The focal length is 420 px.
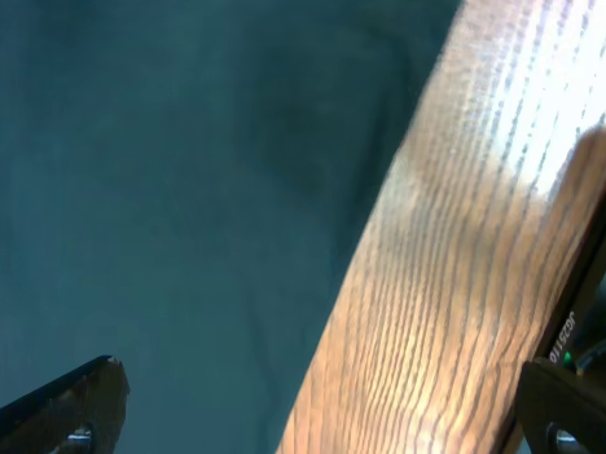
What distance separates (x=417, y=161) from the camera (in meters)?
0.186

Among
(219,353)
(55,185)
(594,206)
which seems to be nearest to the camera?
(594,206)

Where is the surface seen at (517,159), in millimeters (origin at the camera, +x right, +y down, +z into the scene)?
(94, -30, 180)

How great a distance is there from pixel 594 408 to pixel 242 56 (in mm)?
167

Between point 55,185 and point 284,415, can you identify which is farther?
point 284,415

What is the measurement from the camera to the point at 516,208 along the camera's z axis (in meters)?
0.189

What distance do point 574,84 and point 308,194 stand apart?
0.120m

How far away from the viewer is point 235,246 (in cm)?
21.9

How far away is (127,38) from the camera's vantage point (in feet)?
0.594

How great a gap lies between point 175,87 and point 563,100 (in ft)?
0.541

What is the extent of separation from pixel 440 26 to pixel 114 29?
13.5 centimetres

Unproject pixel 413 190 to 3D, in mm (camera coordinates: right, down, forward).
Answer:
(51, -17, 192)

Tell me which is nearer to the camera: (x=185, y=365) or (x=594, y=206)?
(x=594, y=206)

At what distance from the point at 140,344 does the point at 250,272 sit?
0.091m

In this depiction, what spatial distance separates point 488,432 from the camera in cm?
22.9

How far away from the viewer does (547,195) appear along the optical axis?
184mm

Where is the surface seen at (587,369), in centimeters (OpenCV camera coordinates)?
(11.8, 5.9, 16.8)

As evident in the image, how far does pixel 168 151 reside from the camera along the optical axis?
0.201 m

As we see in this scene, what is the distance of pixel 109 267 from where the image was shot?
9.28 inches

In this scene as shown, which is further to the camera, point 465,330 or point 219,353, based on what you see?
point 219,353

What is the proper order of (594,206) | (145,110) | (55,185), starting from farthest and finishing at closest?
(55,185), (145,110), (594,206)

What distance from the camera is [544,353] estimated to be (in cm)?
19.0

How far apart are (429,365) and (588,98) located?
156 mm
